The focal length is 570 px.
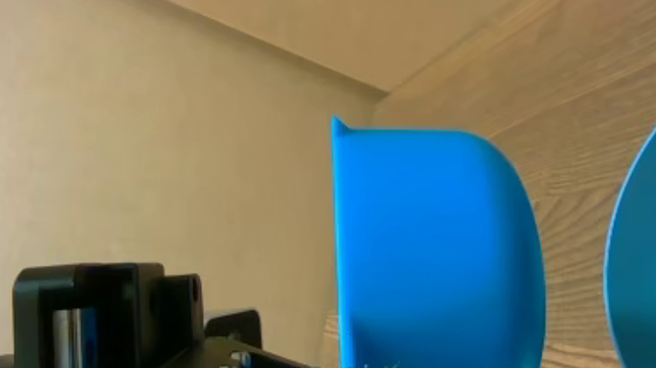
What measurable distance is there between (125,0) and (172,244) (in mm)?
366

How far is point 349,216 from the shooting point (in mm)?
124

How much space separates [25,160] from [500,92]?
633mm

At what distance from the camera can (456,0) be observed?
2.192ft

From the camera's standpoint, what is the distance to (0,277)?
77.9 centimetres

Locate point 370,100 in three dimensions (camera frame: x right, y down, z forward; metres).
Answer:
(0.077, -0.144, 0.994)

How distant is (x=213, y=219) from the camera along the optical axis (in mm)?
877

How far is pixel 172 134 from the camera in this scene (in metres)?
0.871

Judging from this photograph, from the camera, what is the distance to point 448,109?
2.375 ft

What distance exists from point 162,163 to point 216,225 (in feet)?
0.395

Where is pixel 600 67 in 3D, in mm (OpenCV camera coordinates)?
(227, -97, 459)

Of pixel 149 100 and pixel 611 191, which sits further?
pixel 149 100

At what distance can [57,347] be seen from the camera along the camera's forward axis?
122 millimetres

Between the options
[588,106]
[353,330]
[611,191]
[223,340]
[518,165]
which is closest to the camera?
[353,330]

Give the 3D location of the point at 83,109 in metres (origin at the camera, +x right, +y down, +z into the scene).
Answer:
(-0.344, -0.105, 0.834)

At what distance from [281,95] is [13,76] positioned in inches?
14.81

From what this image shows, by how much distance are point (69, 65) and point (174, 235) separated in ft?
0.922

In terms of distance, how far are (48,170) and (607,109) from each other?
713 millimetres

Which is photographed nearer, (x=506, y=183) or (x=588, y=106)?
(x=506, y=183)

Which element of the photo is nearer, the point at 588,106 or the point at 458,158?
the point at 458,158

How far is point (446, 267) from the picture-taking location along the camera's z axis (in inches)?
4.84

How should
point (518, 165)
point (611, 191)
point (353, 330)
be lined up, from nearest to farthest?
point (353, 330), point (611, 191), point (518, 165)

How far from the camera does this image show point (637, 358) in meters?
0.228
